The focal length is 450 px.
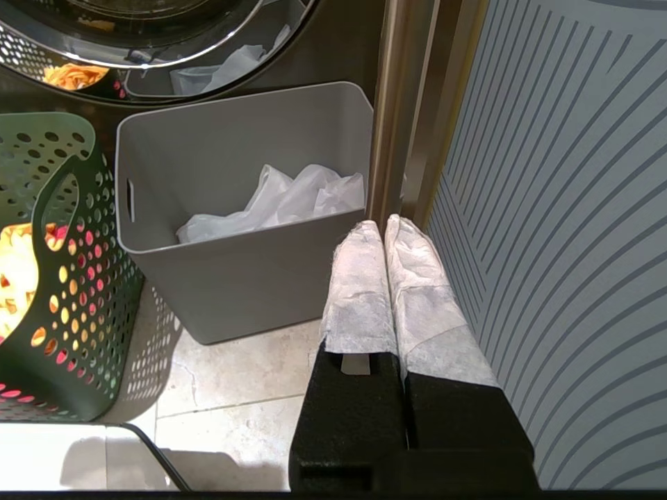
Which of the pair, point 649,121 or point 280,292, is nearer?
point 649,121

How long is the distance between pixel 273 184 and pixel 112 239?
10.49 inches

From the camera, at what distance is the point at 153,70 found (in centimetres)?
62.9

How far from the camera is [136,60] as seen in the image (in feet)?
2.016

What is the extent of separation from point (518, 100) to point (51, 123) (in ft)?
2.145

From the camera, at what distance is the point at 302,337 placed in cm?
77.5

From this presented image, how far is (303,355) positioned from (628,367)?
1.987 feet

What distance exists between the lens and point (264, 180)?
788 millimetres

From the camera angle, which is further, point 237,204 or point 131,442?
point 237,204

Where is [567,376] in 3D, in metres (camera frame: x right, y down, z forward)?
(0.127, 0.068, 0.238)

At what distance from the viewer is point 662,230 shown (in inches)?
6.49

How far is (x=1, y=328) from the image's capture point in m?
0.634

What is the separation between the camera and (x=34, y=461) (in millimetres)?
662

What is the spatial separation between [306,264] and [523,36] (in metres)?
0.425

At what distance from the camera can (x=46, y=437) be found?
2.239 feet

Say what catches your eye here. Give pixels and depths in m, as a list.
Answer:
- striped panel [629, 209]: 0.182 m

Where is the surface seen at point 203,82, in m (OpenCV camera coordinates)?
(-0.187, -0.244, 0.654)

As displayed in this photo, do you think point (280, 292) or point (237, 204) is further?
point (237, 204)
